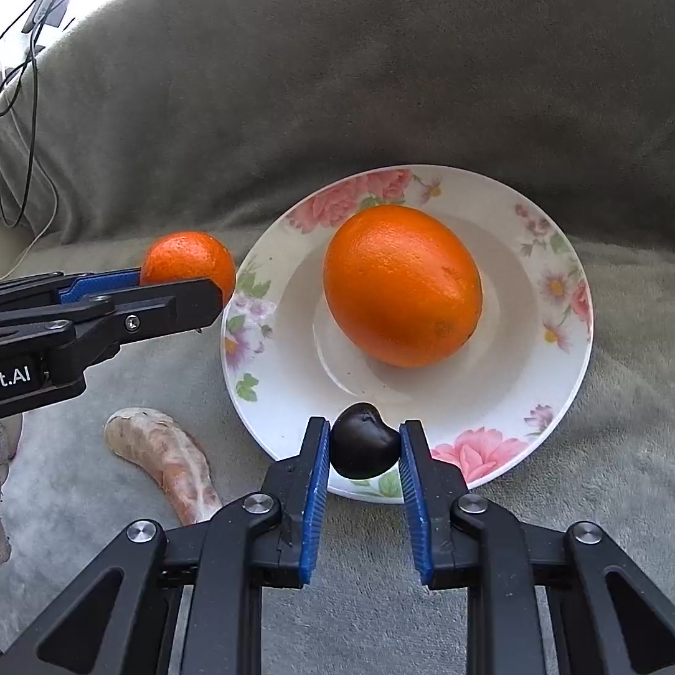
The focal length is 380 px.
**Quick one: depth of the dark cherry-like fruit? Roughly is fine.**
roughly 4 inches

**From this photo, how wide is the orange? Roughly is fine.**
roughly 3 inches

**What's the distance from my viewpoint to the tangerine? Roughly is fine.**
roughly 5 inches

**In this picture, how far from the camera is the orange? Roughly is fine.**
roughly 6 inches

